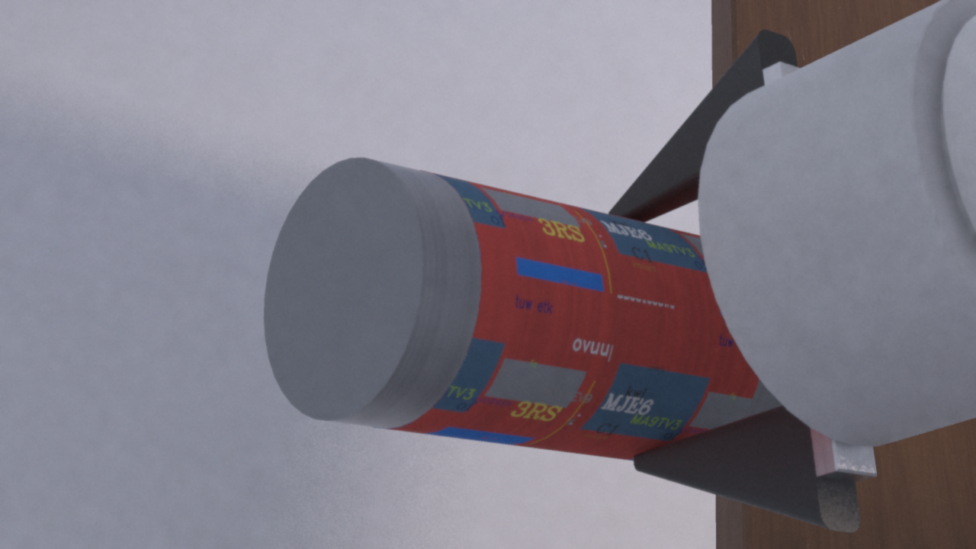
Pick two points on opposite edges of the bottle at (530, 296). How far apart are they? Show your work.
Physical size ≈ 5.3 cm
Edge pixels: (510, 444), (544, 199)
Size in pixels = √((544 − 510)² + (444 − 199)²) = 247 px
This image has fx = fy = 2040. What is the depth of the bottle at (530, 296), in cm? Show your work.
Depth = focal length × physical size / size in pixels = 2040 × 5.3 / 247 = 43.8 cm
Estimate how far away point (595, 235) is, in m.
0.437
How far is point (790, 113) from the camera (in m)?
0.395
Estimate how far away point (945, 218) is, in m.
0.364
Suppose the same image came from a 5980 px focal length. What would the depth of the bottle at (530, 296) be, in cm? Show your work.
Depth = focal length × physical size / size in pixels = 5980 × 5.3 / 247 = 128.3 cm
